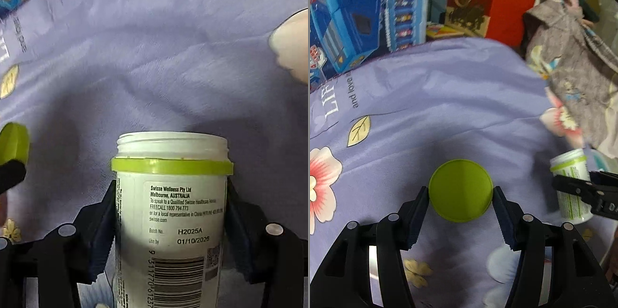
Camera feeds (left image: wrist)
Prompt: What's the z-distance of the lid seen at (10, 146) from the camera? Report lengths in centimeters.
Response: 16.4 cm.

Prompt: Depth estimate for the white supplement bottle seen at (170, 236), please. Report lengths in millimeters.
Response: 84 mm.

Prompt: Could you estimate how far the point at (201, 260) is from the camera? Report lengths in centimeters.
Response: 8.6 cm.

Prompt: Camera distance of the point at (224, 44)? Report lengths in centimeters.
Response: 17.3 cm.

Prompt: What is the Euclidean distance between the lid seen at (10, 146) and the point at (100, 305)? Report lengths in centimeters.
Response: 14.9 cm.

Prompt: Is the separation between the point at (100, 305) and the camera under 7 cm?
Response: Nope.

